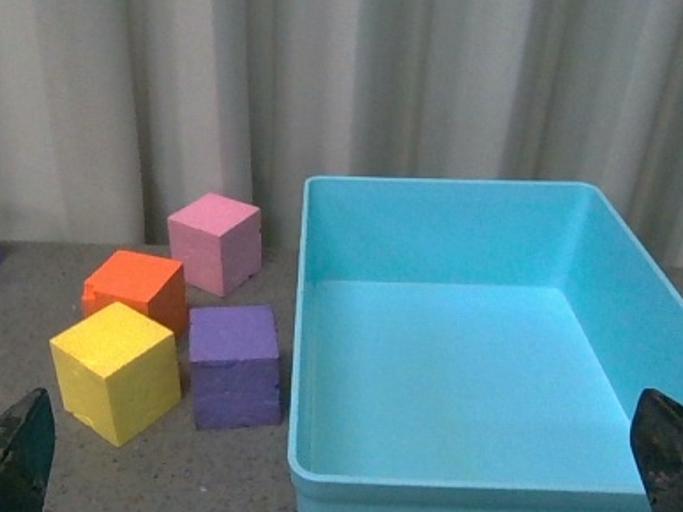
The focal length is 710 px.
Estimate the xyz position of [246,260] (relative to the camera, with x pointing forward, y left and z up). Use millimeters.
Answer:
(632, 87, -4)

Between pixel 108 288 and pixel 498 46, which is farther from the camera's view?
pixel 498 46

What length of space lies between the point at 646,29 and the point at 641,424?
604 mm

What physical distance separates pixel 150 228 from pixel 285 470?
359 millimetres

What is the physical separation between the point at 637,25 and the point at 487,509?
476mm

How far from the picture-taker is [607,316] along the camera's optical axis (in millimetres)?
548

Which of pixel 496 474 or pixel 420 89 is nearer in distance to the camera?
pixel 496 474

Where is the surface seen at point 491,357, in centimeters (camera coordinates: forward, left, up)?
(55.6, -11.4, -7.8)

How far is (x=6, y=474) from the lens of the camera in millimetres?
80

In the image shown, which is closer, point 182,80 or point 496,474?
point 496,474

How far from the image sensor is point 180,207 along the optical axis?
0.698 metres

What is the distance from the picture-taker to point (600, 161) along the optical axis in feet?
2.283

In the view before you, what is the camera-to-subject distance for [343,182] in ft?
1.972

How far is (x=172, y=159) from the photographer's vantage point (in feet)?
2.216

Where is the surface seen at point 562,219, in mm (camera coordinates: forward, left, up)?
(618, -186, 31)

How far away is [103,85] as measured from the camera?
613 millimetres

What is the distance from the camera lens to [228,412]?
465 millimetres

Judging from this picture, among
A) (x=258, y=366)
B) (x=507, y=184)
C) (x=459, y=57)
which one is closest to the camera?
(x=258, y=366)

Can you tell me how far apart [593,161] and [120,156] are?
0.454 metres

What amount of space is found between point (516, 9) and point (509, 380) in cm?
30.4

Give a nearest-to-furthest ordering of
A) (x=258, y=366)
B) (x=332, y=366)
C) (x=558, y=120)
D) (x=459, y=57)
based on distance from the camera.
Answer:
(x=258, y=366)
(x=332, y=366)
(x=459, y=57)
(x=558, y=120)

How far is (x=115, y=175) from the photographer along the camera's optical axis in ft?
2.160

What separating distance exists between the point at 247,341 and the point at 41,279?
274 millimetres
